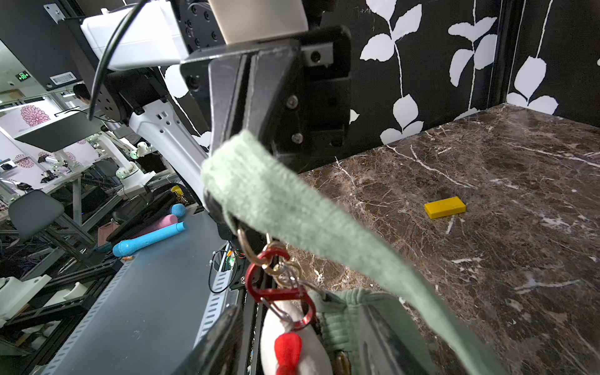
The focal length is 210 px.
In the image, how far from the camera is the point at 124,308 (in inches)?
19.75

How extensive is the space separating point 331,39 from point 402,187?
1.481 ft

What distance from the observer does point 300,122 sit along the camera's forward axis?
11.9cm

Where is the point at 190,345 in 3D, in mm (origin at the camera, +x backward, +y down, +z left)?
(-372, 252, 189)

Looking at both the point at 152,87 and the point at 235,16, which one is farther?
the point at 152,87

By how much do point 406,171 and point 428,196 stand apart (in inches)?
4.09

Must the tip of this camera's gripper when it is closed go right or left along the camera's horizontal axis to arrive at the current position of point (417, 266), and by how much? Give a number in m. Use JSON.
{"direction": "right", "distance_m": 0.196}

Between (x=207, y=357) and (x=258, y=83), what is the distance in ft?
0.323

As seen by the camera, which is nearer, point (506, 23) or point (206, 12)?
point (206, 12)

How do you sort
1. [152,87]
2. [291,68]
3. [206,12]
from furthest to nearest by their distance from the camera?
[152,87], [206,12], [291,68]

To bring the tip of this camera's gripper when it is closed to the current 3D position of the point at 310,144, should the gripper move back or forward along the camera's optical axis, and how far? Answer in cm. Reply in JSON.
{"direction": "forward", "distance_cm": 3.9}

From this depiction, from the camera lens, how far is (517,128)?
0.509m

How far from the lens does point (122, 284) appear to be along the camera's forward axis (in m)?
0.576

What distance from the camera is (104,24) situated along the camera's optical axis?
0.238 meters

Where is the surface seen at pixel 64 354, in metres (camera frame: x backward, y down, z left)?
(-0.456, 0.328, 0.508)

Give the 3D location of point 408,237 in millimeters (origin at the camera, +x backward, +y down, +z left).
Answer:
(-387, 77, -205)

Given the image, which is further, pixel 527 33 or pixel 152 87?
pixel 527 33

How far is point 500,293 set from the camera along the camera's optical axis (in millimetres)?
277

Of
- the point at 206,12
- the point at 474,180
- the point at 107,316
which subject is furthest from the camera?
the point at 107,316

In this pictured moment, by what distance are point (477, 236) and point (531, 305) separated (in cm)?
10.8

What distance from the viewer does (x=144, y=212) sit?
67.1 cm

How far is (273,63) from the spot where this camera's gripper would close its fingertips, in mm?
108

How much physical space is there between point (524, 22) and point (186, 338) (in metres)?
1.000

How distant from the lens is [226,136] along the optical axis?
0.282 ft

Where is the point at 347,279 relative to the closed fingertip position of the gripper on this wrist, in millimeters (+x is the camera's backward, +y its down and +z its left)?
(-270, 90, -88)

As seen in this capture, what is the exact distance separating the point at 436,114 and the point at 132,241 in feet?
3.385

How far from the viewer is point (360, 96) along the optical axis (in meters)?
0.633
